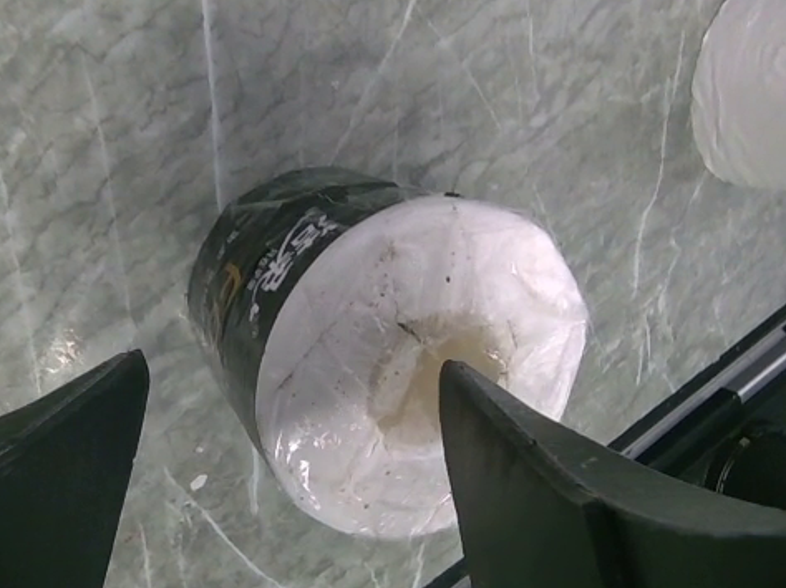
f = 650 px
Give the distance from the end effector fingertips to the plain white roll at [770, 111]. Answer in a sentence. The fingertips are 276 millimeters from the plain white roll at [770, 111].
